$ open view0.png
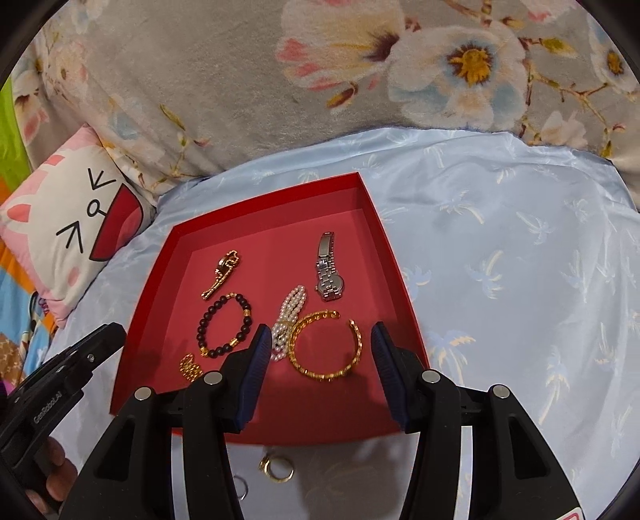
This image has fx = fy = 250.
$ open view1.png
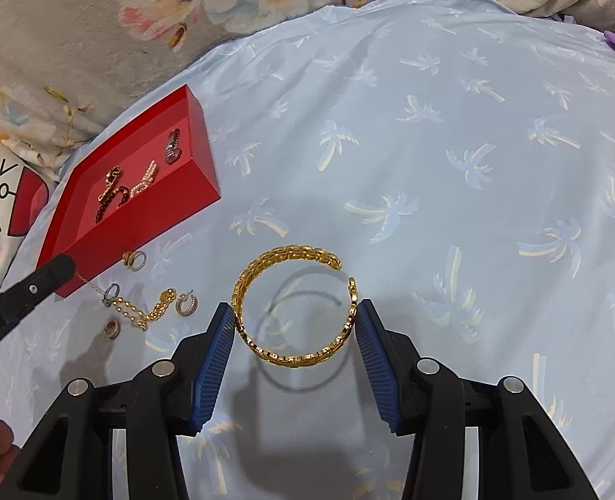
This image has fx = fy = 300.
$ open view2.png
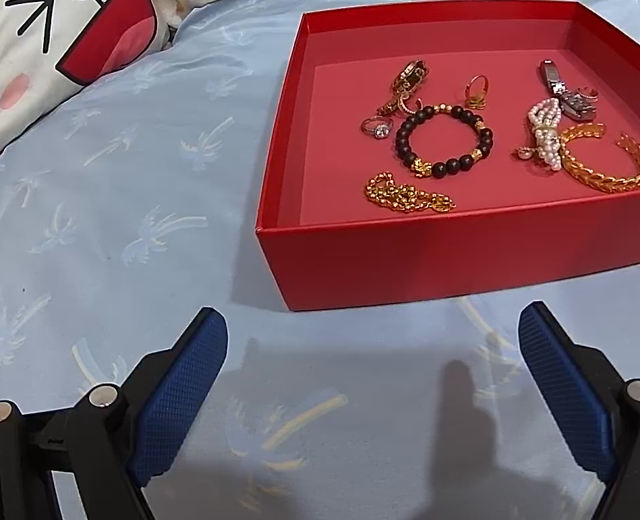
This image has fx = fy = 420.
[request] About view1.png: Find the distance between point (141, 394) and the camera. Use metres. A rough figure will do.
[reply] 0.06 m
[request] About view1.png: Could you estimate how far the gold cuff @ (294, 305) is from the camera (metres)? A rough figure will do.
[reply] 0.18 m
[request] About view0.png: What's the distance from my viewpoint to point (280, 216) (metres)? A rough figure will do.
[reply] 0.28 m
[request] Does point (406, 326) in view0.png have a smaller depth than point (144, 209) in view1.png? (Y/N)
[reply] Y
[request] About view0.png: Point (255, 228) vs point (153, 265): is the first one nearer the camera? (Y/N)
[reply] N
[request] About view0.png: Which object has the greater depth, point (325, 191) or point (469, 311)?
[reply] point (325, 191)
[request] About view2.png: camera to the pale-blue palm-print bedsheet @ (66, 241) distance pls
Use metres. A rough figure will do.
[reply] 0.22 m
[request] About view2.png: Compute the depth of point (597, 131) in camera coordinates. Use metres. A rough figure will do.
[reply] 0.21 m
